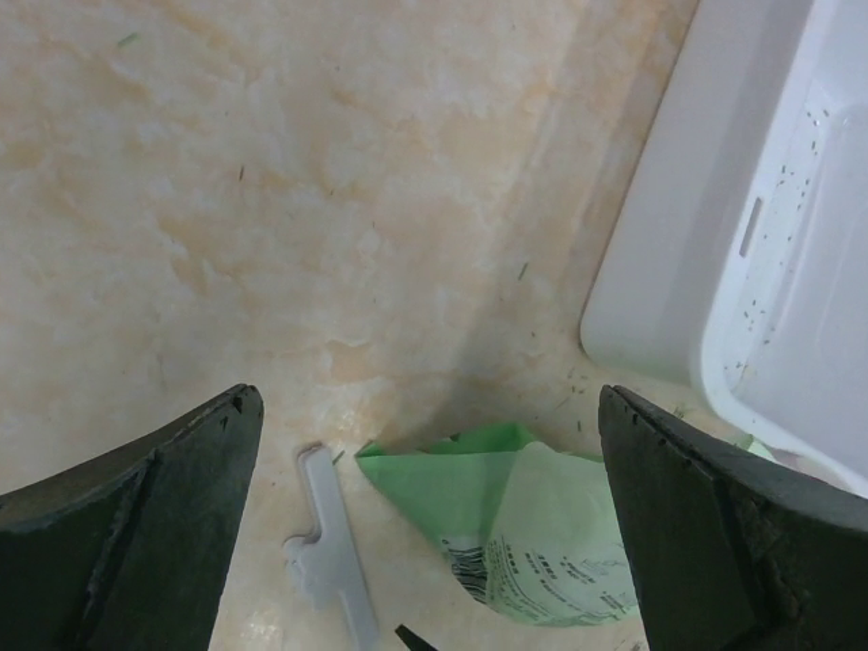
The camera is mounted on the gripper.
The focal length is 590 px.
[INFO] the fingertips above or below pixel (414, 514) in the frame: Above
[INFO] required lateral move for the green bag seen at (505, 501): Right
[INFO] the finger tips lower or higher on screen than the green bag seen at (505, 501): Higher
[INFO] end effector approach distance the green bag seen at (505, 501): 6.3 cm
